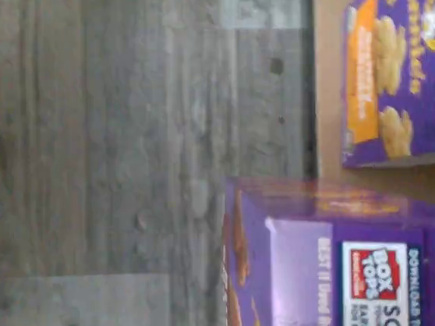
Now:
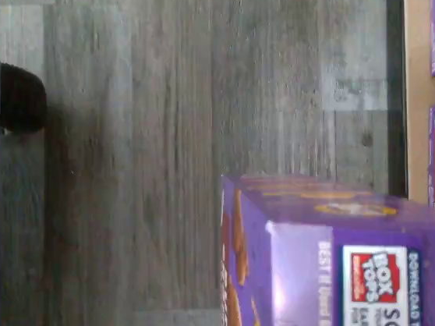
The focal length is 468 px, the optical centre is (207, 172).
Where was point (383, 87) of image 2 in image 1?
[296, 2]
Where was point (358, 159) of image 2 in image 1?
[266, 89]
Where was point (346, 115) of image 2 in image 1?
[251, 34]
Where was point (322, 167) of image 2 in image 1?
[222, 98]
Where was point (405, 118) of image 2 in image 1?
[314, 29]
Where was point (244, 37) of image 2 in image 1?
out of view
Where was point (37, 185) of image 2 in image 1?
out of view
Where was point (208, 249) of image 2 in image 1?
[78, 201]
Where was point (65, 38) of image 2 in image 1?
out of view
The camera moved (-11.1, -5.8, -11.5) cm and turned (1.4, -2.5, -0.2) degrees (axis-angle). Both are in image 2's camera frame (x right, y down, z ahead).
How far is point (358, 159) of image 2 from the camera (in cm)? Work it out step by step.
In image 1: (266, 89)
Lens distortion: small
Corrected for the turn = (266, 89) rotated by (-1.4, 2.5, 0.2) degrees = (287, 100)
Parallax in x = 287 - 358 = -71 px
Pixels from centre = 287 - 207 = 80 px
Depth = (focal length * move right - pixels from centre * move ahead) / parallax = (468 * (-11.1) - 80 * (-11.5)) / (-71) = (-5194.8 - (-920)) / (-71) = -4274.8 / (-71) = 60.2 cm
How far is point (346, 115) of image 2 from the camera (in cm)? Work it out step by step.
In image 1: (251, 34)
Lens distortion: small
Corrected for the turn = (251, 34) rotated by (-1.4, 2.5, 0.2) degrees = (272, 46)
Parallax in x = 272 - 346 = -74 px
Pixels from centre = 272 - 207 = 65 px
Depth = (focal length * move right - pixels from centre * move ahead) / parallax = (468 * (-11.1) - 65 * (-11.5)) / (-74) = (-5194.8 - (-747.5)) / (-74) = -4447.3 / (-74) = 60.1 cm
